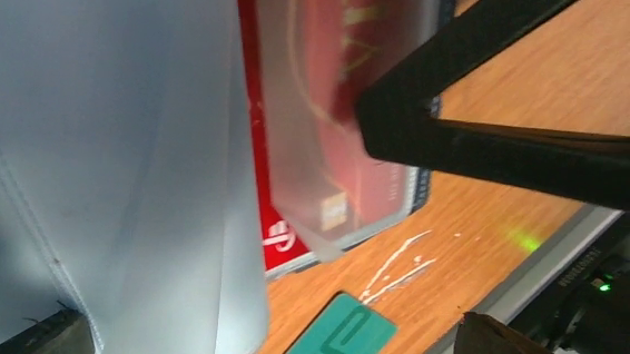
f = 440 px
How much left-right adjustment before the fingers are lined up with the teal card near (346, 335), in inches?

1.1 inches to the right or so.

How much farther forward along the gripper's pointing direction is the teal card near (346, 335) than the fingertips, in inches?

It's 2.3 inches.

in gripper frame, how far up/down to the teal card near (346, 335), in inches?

The gripper should go 2.3 inches down.

